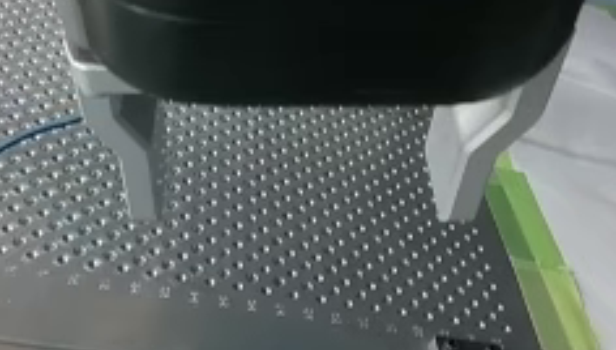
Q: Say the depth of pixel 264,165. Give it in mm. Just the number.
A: 655
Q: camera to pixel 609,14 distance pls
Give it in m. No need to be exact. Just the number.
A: 1.14
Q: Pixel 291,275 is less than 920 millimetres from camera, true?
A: Yes
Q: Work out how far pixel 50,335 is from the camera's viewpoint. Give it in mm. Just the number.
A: 469
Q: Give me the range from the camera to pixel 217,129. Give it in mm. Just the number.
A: 673
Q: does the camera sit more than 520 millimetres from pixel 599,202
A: Yes
